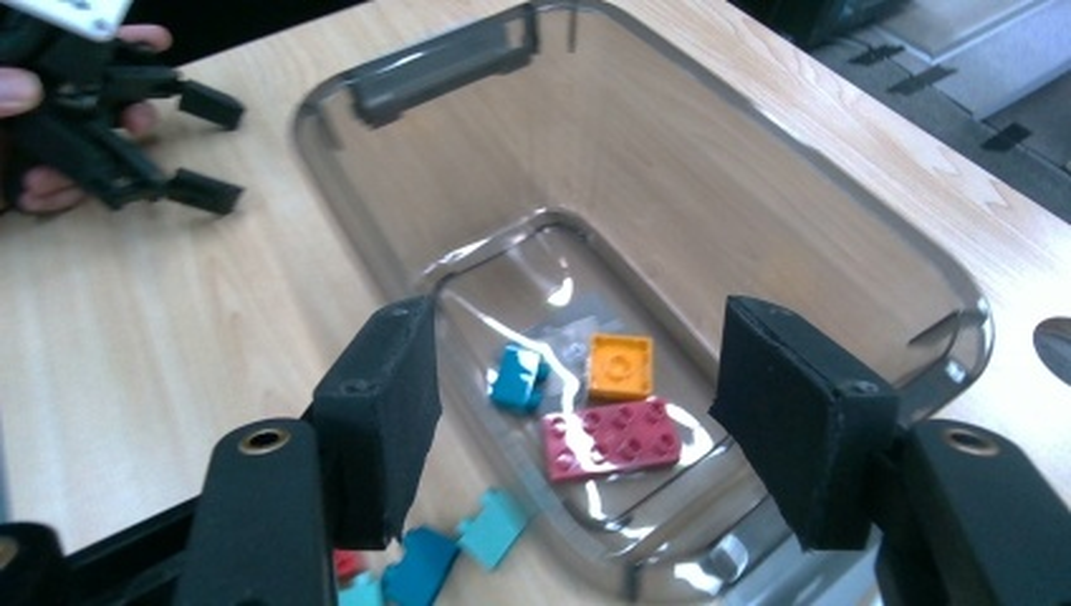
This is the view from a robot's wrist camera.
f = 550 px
Give your best guess for how wide the small orange brick is.
3.2 cm
Give me the range from the camera to the small orange brick.
28.6 cm
